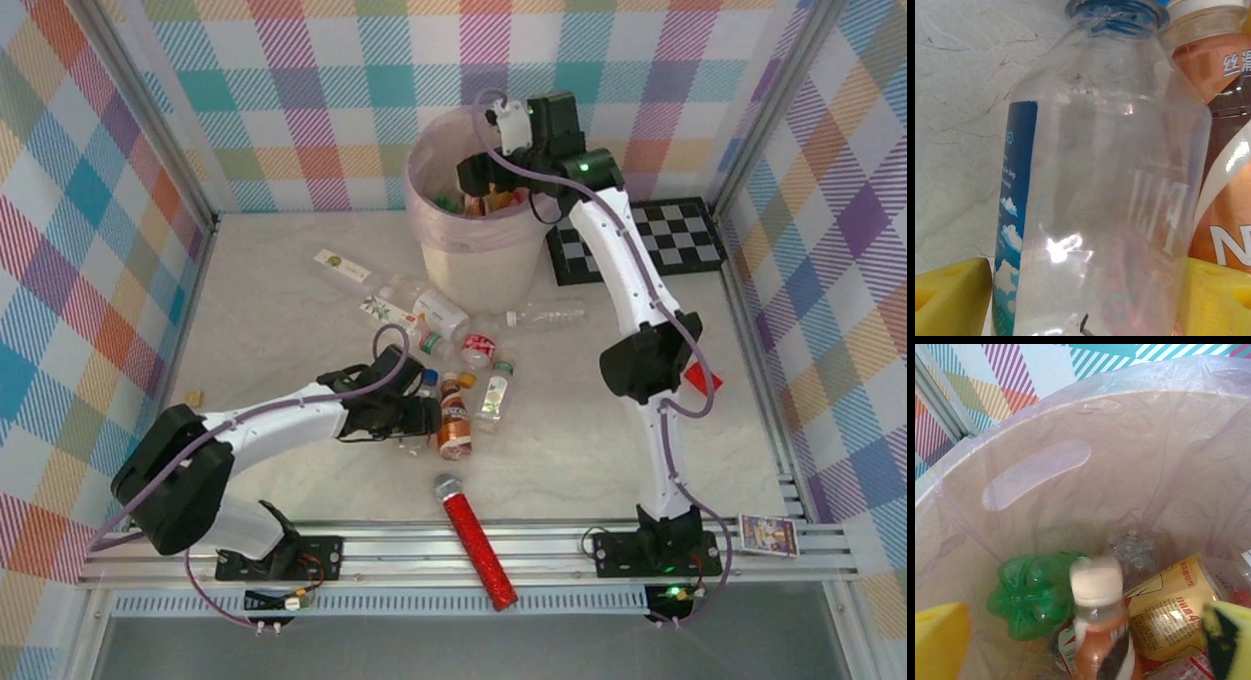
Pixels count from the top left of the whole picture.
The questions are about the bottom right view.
**how much the gripper must go left-right, up-down and front-back for touching the brown bottle at <1101, 652>?**
Right 11 mm, then down 71 mm, then forward 39 mm.

**How big is the sideways gap from the hand to the bag at <1175, 435>, and which way?**
Right 63 mm.

**To get the tool pointing straight at the bin at <1035, 477>, which way do I go and by how much?**
Left 37 mm, then up 4 mm.

**How much distance separates the camera from the bag at <1175, 435>?**
188 mm.

**How far does the hand have to reach forward to get level with the bin at <1035, 477>?**
132 mm.

